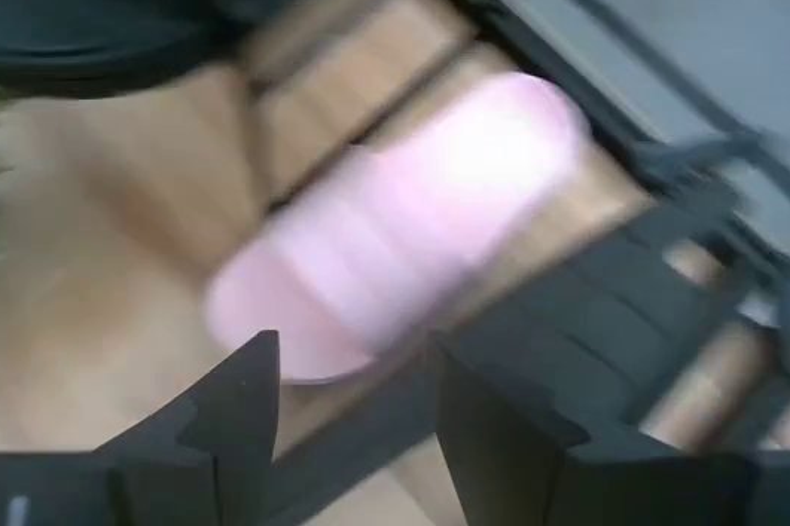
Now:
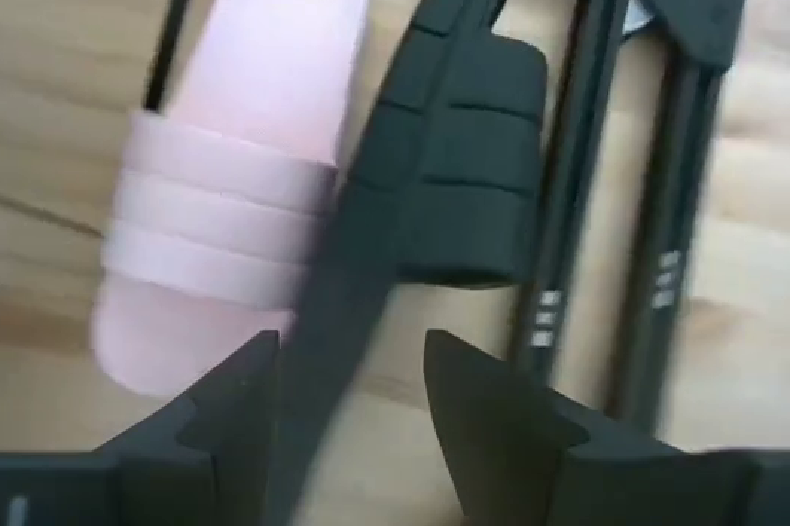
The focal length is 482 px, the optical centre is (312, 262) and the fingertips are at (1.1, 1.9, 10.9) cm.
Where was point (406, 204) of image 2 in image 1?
[527, 340]
